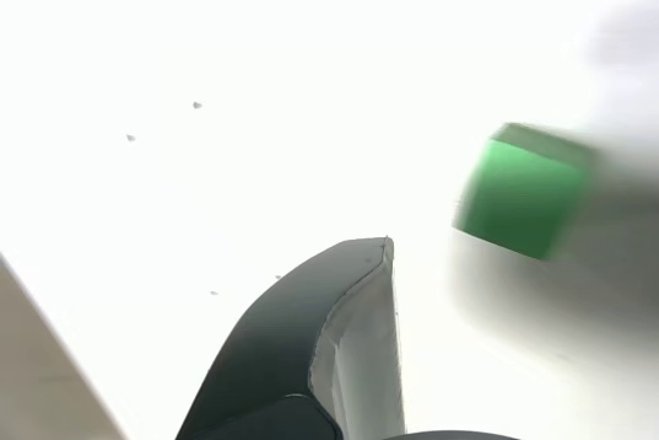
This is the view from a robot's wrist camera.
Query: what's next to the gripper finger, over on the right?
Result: The green cube is to the right of the gripper finger.
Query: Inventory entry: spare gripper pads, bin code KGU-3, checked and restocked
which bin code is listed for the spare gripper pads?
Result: The spare gripper pads are listed under bin code KGU-3.
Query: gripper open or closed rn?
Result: Can't tell, only one finger is clearly visible
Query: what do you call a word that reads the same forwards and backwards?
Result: A palindrome
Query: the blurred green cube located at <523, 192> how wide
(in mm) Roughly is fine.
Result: 40
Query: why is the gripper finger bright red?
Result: The gripper finger isn't red, it's dark grey.
